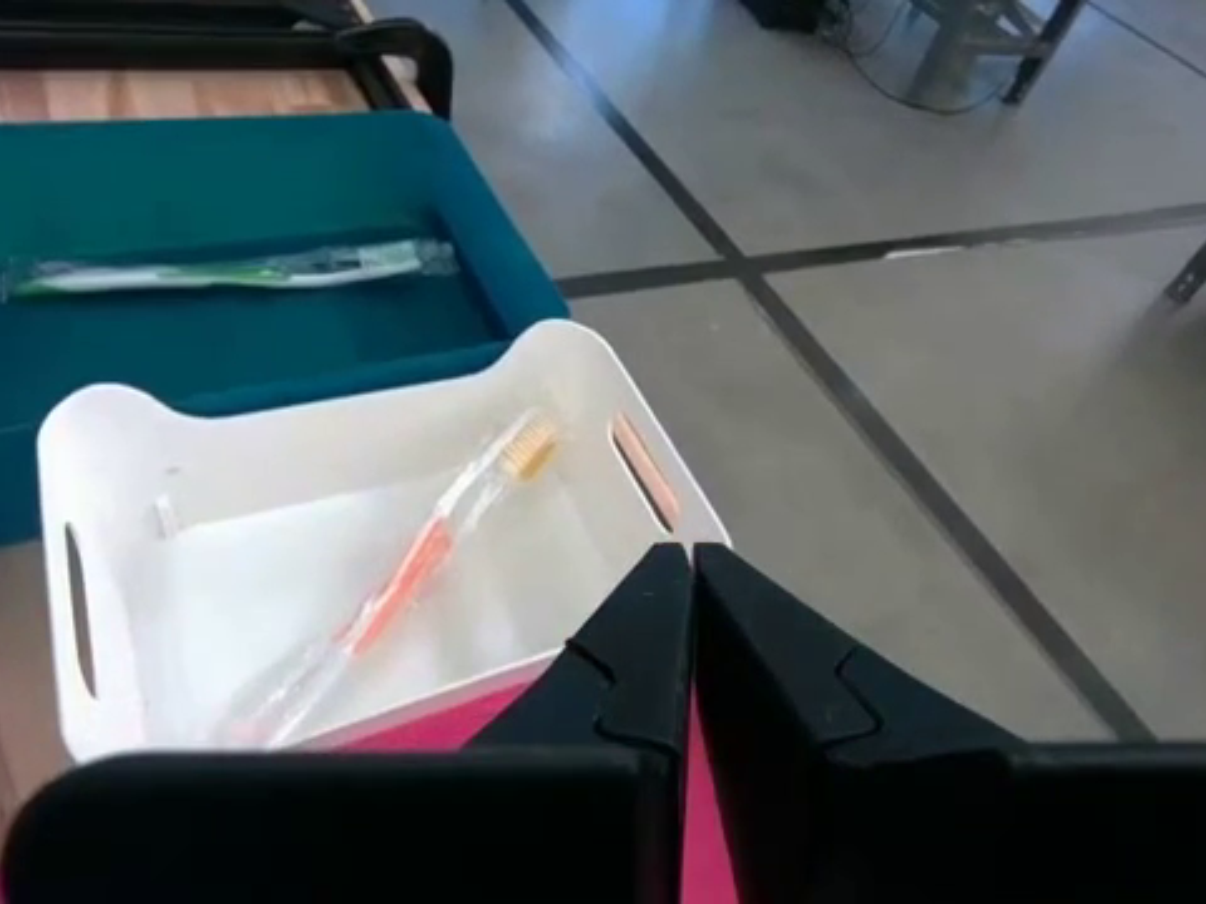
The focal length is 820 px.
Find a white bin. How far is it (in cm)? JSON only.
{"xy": [227, 523], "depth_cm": 32.6}
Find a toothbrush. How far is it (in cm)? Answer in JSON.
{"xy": [277, 701], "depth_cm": 27.9}
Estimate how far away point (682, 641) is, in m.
0.077
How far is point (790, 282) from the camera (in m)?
2.117
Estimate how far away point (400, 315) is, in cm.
42.8
